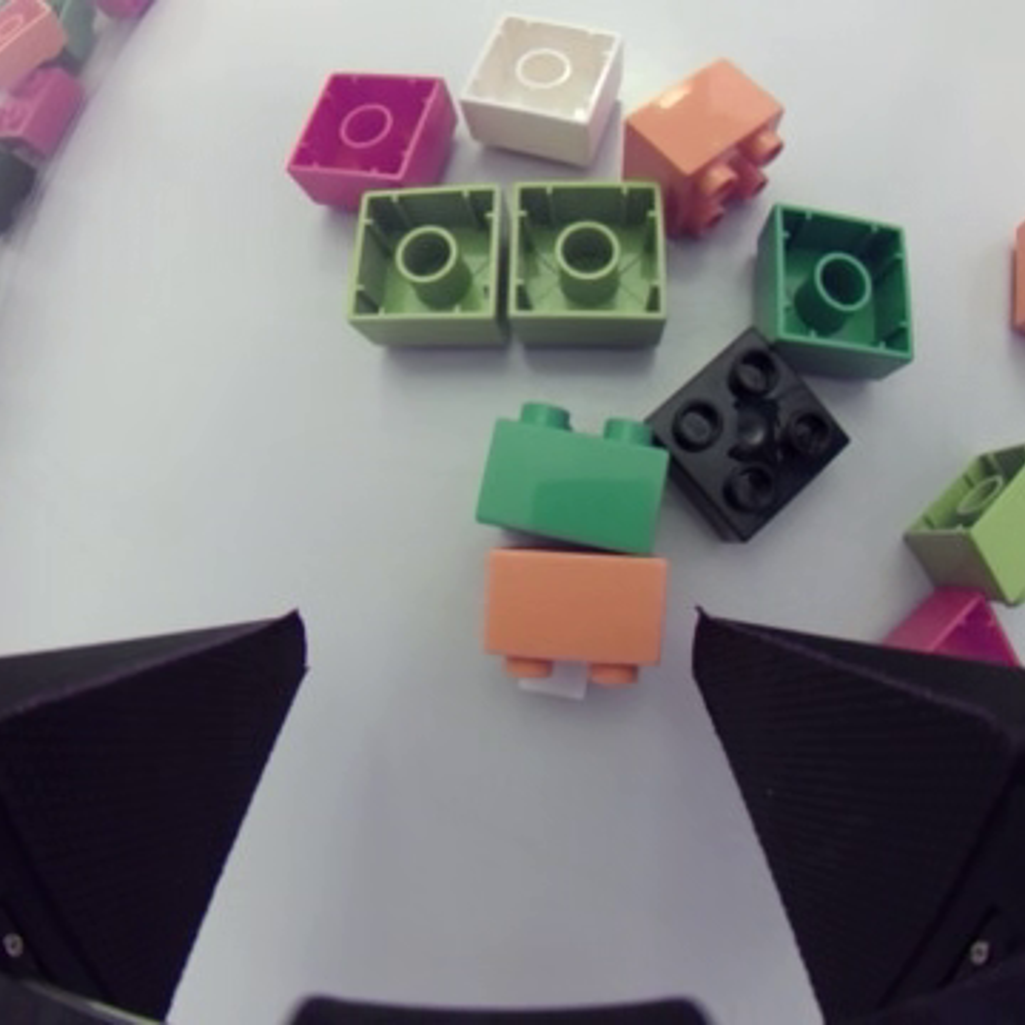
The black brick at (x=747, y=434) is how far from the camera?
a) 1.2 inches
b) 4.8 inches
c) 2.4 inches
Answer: b
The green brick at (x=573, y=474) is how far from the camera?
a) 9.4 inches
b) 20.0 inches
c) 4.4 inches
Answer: c
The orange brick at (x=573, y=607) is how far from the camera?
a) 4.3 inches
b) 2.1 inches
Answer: a
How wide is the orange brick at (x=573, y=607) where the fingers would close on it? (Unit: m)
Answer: 0.018 meters.
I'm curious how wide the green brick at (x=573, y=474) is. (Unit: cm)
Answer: 1.9 centimeters.
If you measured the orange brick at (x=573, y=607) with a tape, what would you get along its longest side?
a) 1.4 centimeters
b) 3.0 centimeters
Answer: b
